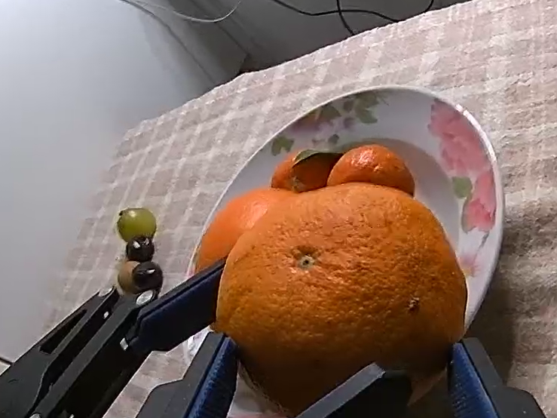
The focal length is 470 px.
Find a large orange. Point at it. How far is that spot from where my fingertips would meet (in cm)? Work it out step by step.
Where the fingertips would meet: at (341, 355), depth ≈ 12.9 cm
Large orange: at (343, 287), depth ≈ 11.6 cm
Ahead = object depth − fingertip depth = 11.6 − 12.9 = -1.3 cm
Right of the fingertips ≈ 0.0 cm
Down from the fingertips ≈ -2.2 cm
Total distance = √(ahead² + right² + down²) = √((-1.3)² + 0.0² + (-2.2)²) = 2.6 cm
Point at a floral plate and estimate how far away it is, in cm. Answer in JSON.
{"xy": [456, 143], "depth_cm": 19.6}
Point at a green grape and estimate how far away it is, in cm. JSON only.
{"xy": [137, 222], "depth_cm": 37.4}
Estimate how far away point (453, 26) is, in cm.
28.5
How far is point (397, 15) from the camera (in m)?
0.625
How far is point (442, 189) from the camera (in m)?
0.201
